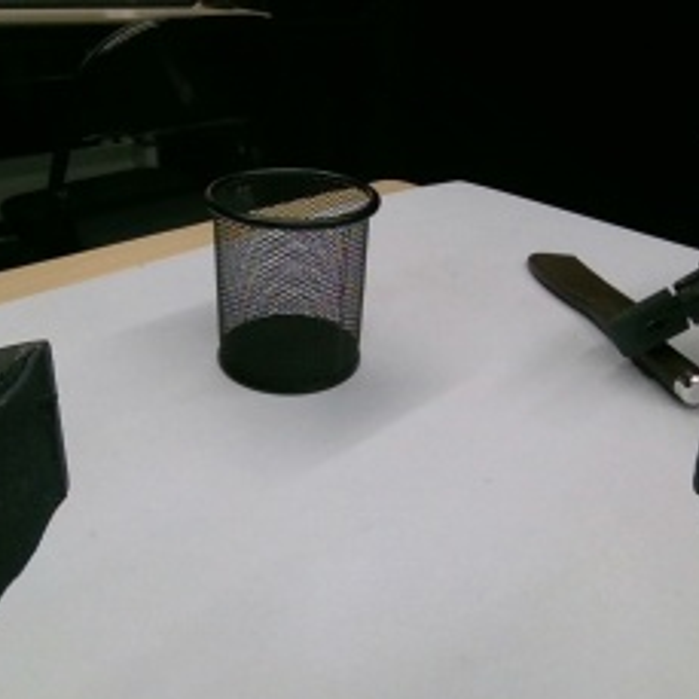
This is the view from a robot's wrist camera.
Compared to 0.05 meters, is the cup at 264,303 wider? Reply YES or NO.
YES
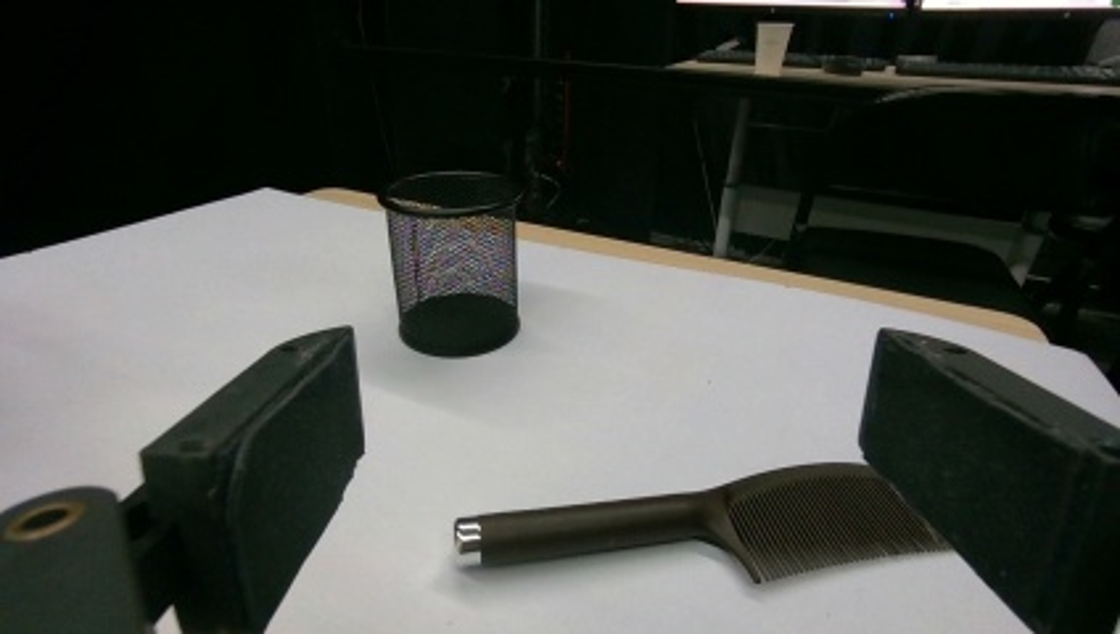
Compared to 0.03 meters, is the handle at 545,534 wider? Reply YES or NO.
NO
